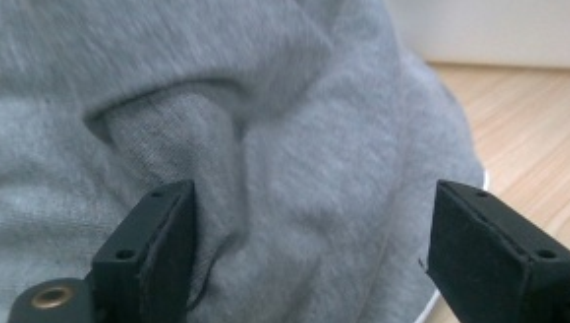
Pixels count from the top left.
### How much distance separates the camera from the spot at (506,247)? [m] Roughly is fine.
The camera is 0.07 m from the spot at (506,247).

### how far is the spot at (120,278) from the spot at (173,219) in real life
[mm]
About 18 mm, straight-line.

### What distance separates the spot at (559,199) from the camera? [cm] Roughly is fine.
Roughly 20 cm.

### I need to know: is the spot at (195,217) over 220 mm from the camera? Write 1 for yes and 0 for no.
0

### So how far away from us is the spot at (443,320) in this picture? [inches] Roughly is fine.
Approximately 6 in.

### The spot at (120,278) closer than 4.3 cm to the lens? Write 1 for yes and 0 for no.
0

